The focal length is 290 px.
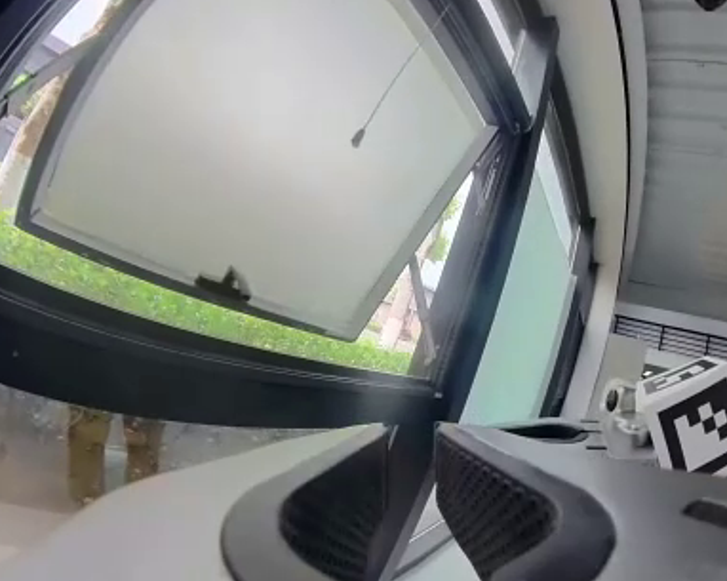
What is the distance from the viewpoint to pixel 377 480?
9.3 centimetres

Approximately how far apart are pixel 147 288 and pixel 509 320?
46.50 inches

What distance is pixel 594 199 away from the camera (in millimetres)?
1704

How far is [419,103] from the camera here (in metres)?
0.62

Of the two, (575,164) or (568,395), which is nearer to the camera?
(575,164)

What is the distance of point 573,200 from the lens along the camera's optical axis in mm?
1719

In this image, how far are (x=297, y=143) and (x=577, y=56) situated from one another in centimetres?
137.1

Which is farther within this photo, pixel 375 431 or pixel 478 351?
pixel 478 351

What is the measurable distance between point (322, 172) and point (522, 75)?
0.81m

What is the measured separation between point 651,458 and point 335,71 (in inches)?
27.84

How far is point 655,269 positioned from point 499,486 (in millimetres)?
4200

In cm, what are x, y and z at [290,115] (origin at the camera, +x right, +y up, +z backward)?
(-15.0, 33.7, -50.8)

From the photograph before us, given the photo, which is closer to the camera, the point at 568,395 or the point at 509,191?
the point at 509,191

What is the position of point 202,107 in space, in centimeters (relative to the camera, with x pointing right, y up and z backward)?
(-28.9, 31.2, -42.8)

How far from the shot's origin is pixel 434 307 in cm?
71.8

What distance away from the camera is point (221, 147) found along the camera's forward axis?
47.8 centimetres

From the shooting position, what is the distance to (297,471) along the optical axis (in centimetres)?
6.9

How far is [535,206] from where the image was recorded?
1069mm

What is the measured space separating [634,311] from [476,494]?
5204 mm

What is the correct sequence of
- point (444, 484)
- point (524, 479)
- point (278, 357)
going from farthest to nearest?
1. point (278, 357)
2. point (444, 484)
3. point (524, 479)

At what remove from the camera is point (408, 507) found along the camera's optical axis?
603 millimetres

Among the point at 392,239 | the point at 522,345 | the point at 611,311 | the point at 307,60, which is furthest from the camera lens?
the point at 611,311

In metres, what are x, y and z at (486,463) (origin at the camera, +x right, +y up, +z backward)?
(0.034, -0.050, -0.070)
